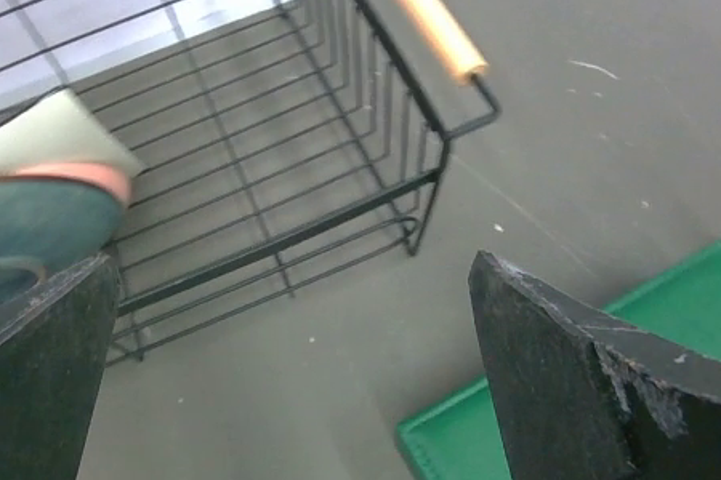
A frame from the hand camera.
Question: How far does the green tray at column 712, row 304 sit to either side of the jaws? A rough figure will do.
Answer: Approximately 24 centimeters right.

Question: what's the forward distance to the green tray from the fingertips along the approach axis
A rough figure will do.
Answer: Estimated 10 centimeters.

